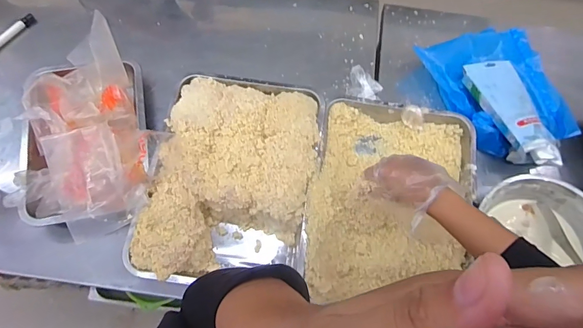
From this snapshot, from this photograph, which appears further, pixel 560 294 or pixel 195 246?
pixel 195 246

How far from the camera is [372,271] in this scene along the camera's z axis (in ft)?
2.064

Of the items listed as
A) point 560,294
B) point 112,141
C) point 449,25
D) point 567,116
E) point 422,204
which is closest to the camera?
point 560,294

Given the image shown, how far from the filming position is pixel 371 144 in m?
0.745

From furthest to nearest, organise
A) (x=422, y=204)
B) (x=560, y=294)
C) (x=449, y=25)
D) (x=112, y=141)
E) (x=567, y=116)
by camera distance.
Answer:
1. (x=449, y=25)
2. (x=567, y=116)
3. (x=112, y=141)
4. (x=422, y=204)
5. (x=560, y=294)

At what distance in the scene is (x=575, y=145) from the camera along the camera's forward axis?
0.745 m

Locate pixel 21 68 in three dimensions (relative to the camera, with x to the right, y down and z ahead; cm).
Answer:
(-60.7, -21.5, 87.7)

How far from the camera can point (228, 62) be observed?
0.801 meters

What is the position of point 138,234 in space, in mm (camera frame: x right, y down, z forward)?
(-241, 110, 612)

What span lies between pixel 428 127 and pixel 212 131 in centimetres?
40.3

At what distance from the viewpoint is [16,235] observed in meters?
0.689

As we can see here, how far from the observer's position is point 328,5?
0.873m

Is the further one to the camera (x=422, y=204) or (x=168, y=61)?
(x=168, y=61)

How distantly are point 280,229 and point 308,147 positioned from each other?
0.147 m

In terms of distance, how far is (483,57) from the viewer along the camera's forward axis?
0.811 meters

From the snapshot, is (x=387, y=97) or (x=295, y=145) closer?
(x=295, y=145)

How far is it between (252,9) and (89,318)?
4.608 feet

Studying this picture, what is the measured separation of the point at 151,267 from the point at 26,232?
270 millimetres

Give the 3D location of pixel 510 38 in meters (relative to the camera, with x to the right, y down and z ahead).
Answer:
(0.474, -0.273, 0.845)

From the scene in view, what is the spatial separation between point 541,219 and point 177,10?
2.807ft

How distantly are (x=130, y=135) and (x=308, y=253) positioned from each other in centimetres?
38.4

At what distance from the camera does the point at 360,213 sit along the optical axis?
2.154 feet

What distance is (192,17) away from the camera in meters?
0.890
